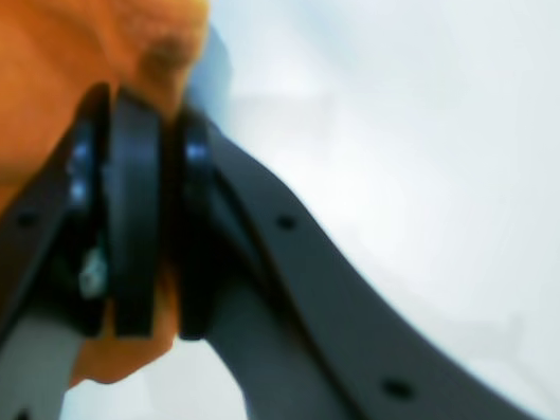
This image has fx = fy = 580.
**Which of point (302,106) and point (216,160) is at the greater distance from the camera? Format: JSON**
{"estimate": "point (302,106)"}

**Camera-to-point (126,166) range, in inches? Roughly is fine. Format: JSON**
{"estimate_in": 3}

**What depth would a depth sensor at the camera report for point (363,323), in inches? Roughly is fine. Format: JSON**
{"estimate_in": 3}

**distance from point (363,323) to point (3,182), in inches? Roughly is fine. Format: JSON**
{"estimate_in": 4}

